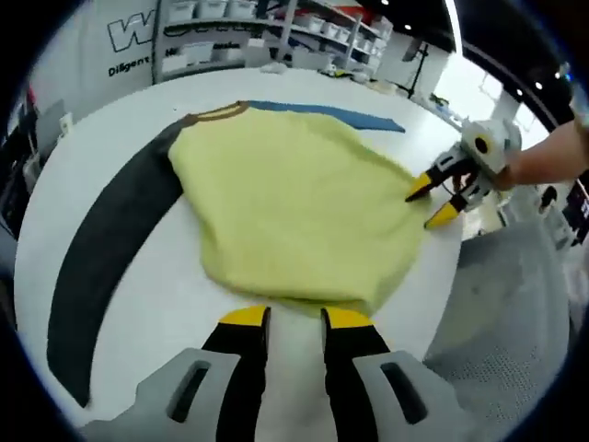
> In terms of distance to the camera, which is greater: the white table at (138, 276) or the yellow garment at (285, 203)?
yellow garment
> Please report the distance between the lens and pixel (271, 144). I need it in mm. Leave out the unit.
265
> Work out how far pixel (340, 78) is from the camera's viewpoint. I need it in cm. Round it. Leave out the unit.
106
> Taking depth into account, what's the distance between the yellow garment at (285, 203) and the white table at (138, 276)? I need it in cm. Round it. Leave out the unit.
16
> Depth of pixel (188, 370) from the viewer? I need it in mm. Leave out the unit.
45
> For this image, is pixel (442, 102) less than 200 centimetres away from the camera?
No
